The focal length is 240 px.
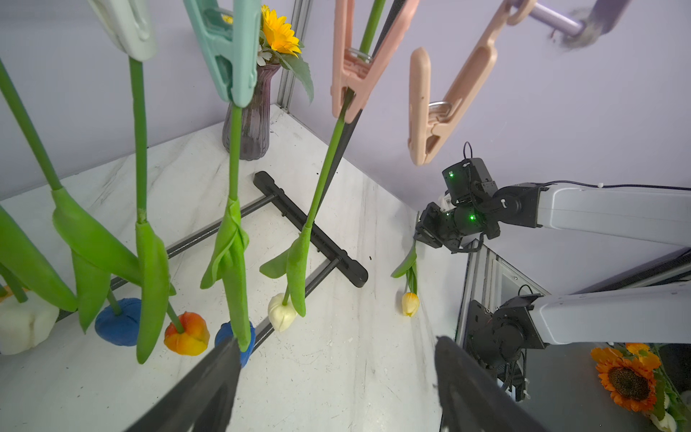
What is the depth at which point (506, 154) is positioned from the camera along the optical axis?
0.572 meters

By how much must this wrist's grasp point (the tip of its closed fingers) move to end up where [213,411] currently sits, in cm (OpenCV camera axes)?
(-4.1, 1.0, -1.7)

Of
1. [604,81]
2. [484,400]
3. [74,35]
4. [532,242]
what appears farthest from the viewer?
[532,242]

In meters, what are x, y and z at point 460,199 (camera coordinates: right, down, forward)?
(0.226, -0.023, 0.454)

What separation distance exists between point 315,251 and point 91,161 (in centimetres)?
43.2

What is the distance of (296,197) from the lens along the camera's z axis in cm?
56.0

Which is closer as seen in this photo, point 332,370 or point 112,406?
point 112,406

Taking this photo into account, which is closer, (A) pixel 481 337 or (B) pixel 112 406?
(B) pixel 112 406

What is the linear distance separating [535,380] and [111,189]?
0.875 m

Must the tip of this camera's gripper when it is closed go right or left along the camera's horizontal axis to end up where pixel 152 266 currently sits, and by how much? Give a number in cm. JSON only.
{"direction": "left", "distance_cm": 13.1}

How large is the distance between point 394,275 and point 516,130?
0.408 metres

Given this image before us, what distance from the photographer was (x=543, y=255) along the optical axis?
2.168ft

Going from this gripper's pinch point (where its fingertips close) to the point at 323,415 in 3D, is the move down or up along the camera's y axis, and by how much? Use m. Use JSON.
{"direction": "down", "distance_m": 0.214}

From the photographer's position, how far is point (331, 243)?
48.6cm

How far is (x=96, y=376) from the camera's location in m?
0.280

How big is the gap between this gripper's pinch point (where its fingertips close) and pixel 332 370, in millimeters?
331

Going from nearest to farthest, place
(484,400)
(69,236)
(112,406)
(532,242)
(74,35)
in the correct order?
(484,400) → (69,236) → (112,406) → (74,35) → (532,242)

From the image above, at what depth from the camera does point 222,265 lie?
175mm

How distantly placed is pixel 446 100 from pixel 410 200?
664 mm

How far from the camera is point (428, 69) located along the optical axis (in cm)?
9.6

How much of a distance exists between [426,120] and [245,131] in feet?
1.629

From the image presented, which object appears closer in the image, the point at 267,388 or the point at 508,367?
the point at 267,388

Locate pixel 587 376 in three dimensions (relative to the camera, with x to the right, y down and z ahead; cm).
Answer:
(57.6, 35.5, 56.1)

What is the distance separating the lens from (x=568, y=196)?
0.331 metres

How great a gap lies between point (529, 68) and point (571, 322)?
1.439ft

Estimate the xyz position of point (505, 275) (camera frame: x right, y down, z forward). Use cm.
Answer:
(46.1, 16.3, 67.4)

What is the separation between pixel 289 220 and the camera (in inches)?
20.16
